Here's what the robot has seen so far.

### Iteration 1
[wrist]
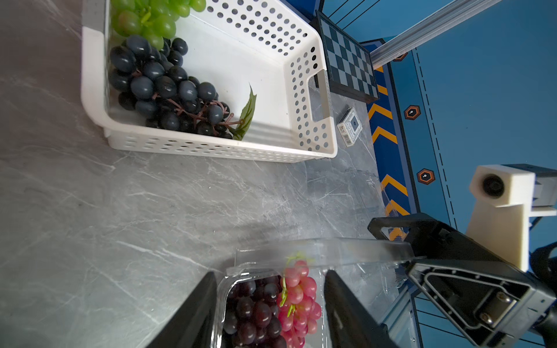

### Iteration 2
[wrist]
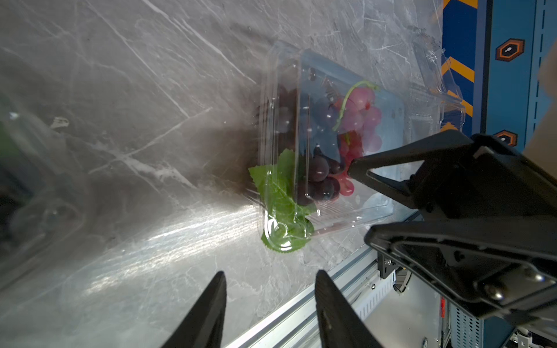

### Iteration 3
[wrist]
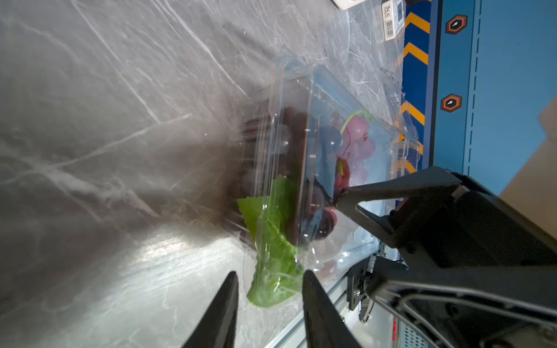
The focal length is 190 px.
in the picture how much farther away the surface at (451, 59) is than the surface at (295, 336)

Approx. 30.0 cm

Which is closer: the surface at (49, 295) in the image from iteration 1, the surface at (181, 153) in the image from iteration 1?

The surface at (49, 295) in the image from iteration 1

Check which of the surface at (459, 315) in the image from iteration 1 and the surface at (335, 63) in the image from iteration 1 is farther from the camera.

The surface at (335, 63) in the image from iteration 1

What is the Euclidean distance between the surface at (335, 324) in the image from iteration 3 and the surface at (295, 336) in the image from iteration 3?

Approx. 21.5 cm

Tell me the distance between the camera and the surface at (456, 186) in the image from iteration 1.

Approx. 54.0 cm

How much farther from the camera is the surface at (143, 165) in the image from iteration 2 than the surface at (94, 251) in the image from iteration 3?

4.0 cm

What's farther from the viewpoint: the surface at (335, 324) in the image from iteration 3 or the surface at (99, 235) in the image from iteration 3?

The surface at (99, 235) in the image from iteration 3

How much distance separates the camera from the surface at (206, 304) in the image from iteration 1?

Approx. 6.9 cm

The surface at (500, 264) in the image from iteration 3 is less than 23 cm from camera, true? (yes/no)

Yes

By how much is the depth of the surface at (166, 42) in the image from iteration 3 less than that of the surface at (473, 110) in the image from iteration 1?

40.8 cm

